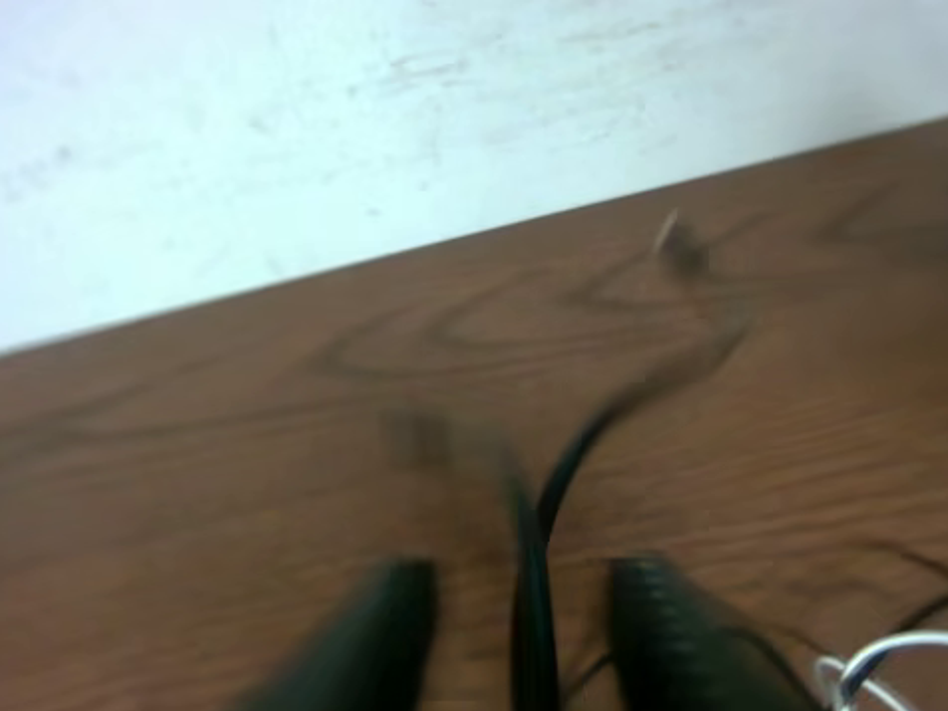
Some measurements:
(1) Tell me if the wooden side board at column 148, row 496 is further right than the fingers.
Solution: no
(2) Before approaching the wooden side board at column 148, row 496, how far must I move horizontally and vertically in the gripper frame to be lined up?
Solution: Left by 24.6 cm, then down by 19.5 cm.
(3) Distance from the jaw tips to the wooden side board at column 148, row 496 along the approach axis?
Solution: Approximately 26.9 cm.
